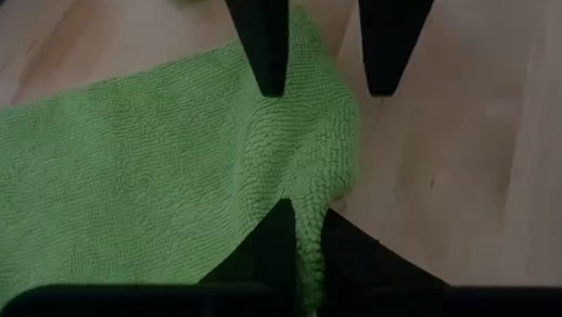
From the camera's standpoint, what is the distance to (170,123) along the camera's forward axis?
181mm

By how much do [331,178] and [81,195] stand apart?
132mm

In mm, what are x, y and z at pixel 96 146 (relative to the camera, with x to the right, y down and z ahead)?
(-98, -7, 182)

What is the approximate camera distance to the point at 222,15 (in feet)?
0.708

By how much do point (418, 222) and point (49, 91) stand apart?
0.220 m

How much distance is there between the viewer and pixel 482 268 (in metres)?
0.151

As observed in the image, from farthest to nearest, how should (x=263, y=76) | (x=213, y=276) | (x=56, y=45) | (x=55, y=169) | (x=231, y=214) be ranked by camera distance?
(x=56, y=45)
(x=55, y=169)
(x=231, y=214)
(x=263, y=76)
(x=213, y=276)

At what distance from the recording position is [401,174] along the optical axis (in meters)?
0.169

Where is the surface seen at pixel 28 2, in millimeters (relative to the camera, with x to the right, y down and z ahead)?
(-179, -110, 241)

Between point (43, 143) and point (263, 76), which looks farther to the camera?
point (43, 143)

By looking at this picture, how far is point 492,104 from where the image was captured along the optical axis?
0.584 feet

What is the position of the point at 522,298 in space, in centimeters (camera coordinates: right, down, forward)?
(2.4, 1.4, 3.6)

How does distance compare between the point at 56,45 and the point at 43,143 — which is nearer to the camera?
the point at 43,143

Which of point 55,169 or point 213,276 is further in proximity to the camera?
point 55,169

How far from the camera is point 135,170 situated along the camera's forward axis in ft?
0.570

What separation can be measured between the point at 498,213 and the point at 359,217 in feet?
0.201

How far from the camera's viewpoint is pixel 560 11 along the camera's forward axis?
194 millimetres

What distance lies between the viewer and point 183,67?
7.54 inches

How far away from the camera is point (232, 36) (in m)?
0.209

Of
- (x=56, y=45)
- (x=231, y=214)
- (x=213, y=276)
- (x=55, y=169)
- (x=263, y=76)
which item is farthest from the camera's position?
(x=56, y=45)

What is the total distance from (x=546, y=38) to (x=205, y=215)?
0.199 metres

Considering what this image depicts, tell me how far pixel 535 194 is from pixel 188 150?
163mm

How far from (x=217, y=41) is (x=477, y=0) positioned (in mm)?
152
